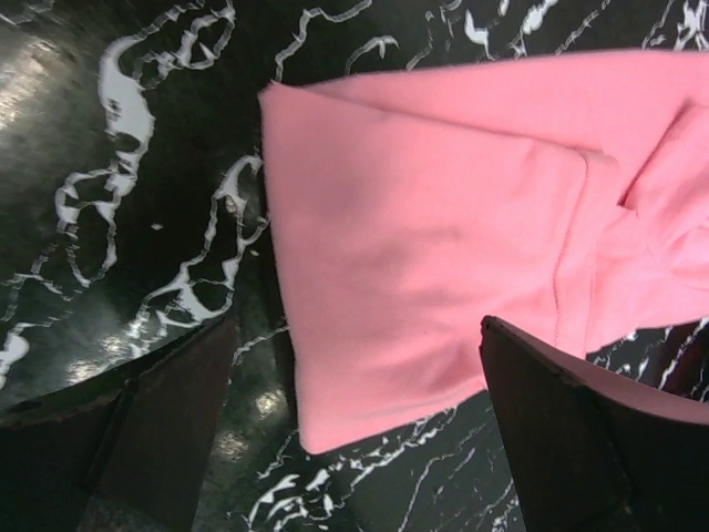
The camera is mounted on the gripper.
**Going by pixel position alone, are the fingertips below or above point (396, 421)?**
Above.

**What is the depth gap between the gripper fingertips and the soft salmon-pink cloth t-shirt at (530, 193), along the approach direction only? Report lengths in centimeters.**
8.8 centimeters.

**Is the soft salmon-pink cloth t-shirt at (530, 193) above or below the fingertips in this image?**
Above.

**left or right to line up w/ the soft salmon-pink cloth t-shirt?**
Right.

